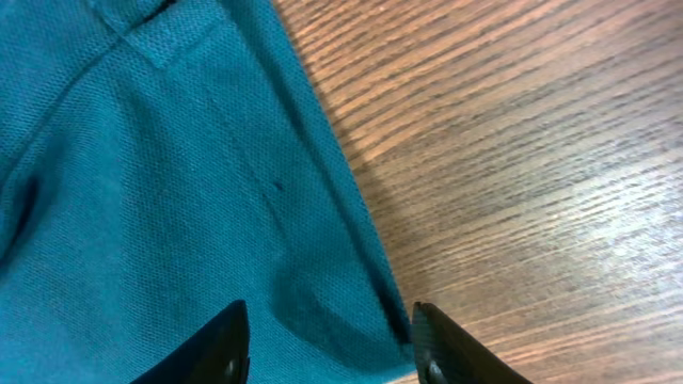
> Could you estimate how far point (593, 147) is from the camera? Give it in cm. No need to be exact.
10 centimetres
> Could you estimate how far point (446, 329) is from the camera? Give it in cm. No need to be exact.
7 centimetres
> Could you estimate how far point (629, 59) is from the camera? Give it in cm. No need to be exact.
9 centimetres
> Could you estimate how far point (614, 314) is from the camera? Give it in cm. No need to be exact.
11 centimetres
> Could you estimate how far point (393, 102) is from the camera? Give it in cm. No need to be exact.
10 centimetres
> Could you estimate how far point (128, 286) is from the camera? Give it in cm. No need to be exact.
13 centimetres
